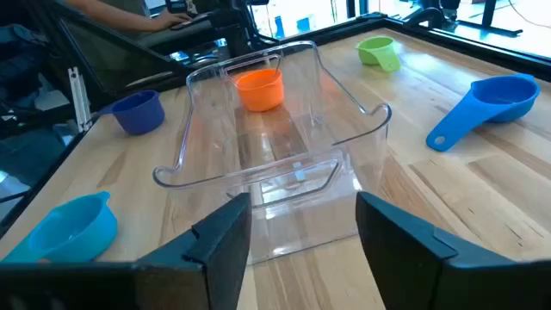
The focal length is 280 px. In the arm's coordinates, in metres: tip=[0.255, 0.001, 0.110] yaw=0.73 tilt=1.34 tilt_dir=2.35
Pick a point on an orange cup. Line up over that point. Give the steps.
Orange cup: pixel (259, 83)
Going straight down, the gripper lands: below the image
Offset right in the image ≈ -0.066 m
Offset up in the image ≈ 0.392 m
Image right, in the arm's axes = (cos(yaw), sin(yaw)) = (cos(0.73), sin(0.73)) = (0.745, 0.667)
Image up, in the arm's axes = (-sin(yaw), cos(yaw)) = (-0.667, 0.745)
Move = offset right × image right + offset up × image up = -0.066 × (0.745, 0.667) + 0.392 × (-0.667, 0.745) = (-0.311, 0.248) m
New position = tip + move = (0.255, 0.001) + (-0.311, 0.248) = (-0.056, 0.249) m
Distance to move = √((-0.311)² + 0.248²) = 0.398 m
Lined up to begin with (within 0.02 m)? 0.398 ≥ 0.02, so no
